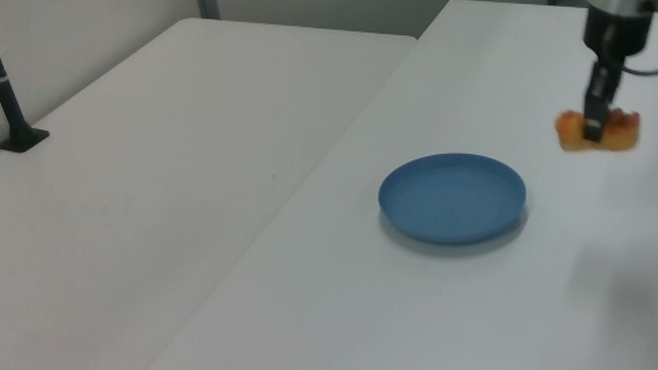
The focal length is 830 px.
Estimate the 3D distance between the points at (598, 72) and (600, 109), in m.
0.043
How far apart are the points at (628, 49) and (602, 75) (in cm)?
4.2
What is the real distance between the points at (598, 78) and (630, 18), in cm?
7.7
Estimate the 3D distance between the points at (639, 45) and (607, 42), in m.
0.039
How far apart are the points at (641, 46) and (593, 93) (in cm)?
7.4
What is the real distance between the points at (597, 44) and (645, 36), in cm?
5.4
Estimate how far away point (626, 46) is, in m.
0.944
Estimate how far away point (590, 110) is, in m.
1.008
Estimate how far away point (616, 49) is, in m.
0.947
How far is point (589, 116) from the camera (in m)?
1.010
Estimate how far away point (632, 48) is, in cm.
94.8
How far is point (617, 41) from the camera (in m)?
0.941
